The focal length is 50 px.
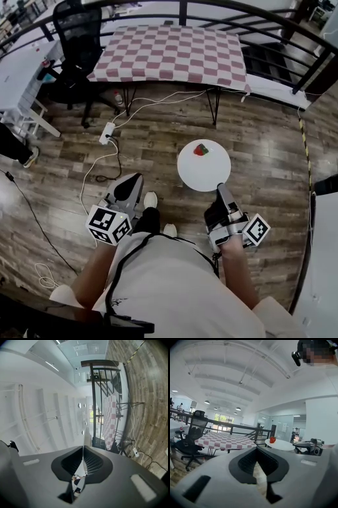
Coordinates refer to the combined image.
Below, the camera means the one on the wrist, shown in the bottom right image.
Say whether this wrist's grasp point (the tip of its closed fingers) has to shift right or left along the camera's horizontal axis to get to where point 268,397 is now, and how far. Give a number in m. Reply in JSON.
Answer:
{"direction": "right", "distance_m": 0.906}

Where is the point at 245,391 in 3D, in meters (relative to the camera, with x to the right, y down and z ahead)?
(-0.762, -2.958, 3.948)

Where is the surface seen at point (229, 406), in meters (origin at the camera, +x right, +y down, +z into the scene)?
(-3.633, -2.648, 6.738)

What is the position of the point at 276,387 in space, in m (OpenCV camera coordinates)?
(1.323, -2.125, 2.361)

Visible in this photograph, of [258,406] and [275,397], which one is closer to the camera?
[275,397]

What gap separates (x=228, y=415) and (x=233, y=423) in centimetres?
149.0

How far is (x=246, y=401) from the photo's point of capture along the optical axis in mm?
5464

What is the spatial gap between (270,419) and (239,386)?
437.0 centimetres

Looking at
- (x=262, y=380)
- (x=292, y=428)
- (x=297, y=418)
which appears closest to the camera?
(x=262, y=380)

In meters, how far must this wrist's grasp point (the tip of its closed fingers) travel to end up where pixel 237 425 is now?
1.485

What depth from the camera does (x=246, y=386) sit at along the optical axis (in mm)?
3475

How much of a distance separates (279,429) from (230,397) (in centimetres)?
625.1

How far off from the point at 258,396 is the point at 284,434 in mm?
3967

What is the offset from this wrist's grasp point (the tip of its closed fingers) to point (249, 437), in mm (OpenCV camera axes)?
(-302, 915, 3340)

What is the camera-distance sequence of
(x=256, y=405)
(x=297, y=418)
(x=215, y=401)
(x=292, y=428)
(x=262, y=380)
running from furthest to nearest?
(x=215, y=401) → (x=297, y=418) → (x=256, y=405) → (x=292, y=428) → (x=262, y=380)

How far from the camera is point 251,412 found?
4875mm

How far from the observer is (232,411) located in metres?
6.893

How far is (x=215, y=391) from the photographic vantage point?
12.542ft

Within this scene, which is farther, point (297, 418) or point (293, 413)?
point (297, 418)

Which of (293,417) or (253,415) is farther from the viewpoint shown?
(253,415)

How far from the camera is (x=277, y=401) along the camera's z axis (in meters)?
2.225

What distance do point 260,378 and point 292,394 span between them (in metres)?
2.015

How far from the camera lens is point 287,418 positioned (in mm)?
3664

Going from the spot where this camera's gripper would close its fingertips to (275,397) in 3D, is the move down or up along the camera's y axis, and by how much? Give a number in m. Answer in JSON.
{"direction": "up", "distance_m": 1.500}

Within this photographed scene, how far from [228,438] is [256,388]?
4102 millimetres

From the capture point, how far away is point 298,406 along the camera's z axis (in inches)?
105.83

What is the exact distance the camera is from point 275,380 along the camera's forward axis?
2.236m
